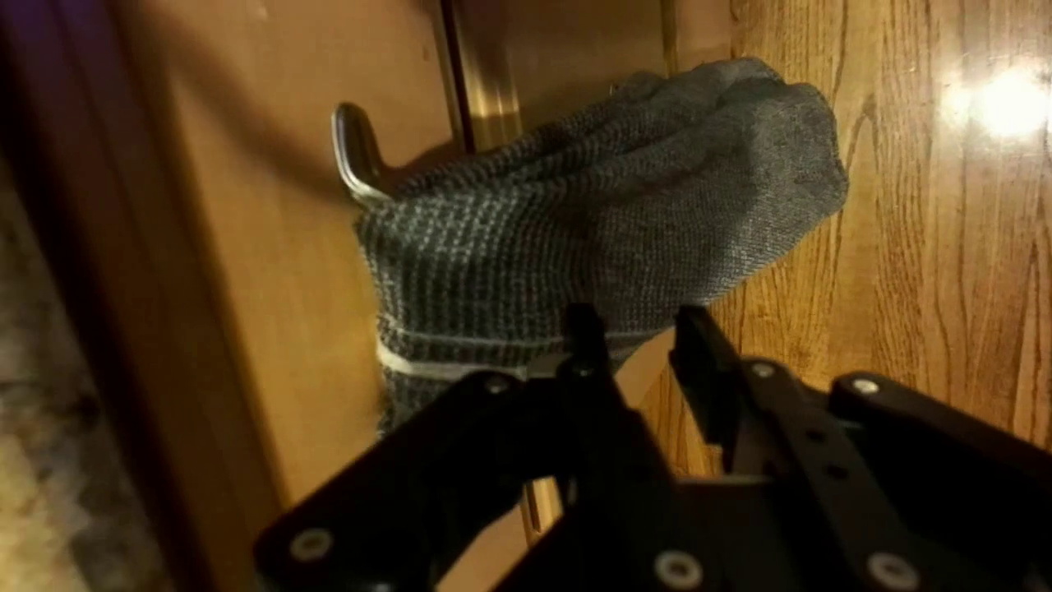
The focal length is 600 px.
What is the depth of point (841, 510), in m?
0.08
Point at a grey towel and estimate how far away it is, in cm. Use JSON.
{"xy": [644, 200], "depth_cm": 23.4}
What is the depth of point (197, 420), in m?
0.14
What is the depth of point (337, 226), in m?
0.18
